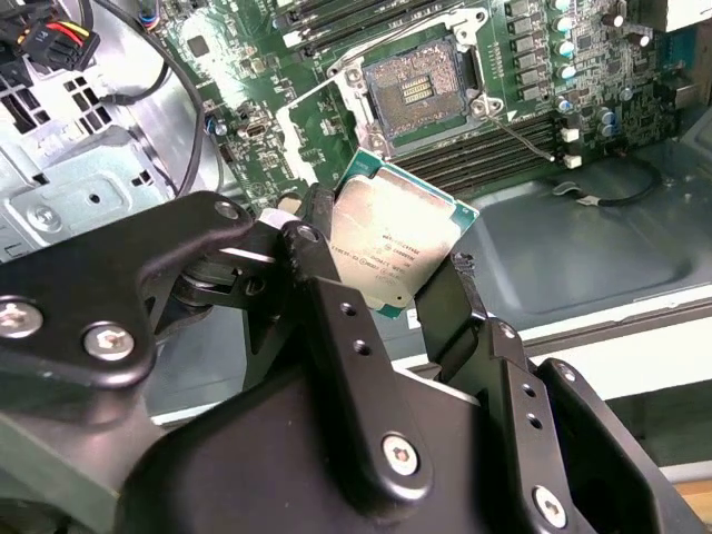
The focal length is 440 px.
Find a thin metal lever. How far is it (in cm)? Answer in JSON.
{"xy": [525, 140], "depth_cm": 30.3}
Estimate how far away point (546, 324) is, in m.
0.22
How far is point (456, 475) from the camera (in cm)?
7.4
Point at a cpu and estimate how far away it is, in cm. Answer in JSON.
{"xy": [385, 248], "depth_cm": 14.8}
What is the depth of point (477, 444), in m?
0.08
